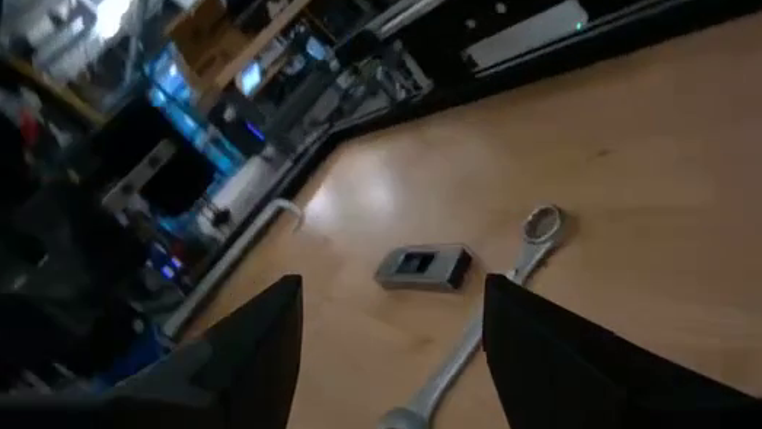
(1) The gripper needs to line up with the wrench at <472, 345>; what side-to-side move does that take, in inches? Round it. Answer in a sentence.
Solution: Centering the tool tip on the wrench at <472, 345> calls for a sideways translation of 2 inches right.
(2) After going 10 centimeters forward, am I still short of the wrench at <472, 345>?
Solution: no
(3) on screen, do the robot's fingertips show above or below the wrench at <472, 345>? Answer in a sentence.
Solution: In the shot, the robot's fingertips are above the wrench at <472, 345>.
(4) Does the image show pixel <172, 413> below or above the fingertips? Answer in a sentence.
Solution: Pixel <172, 413> appears below the fingertips in the image.
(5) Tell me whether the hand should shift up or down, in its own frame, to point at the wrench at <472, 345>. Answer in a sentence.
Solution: In the tool frame, the vertical direction toward the wrench at <472, 345> is down.
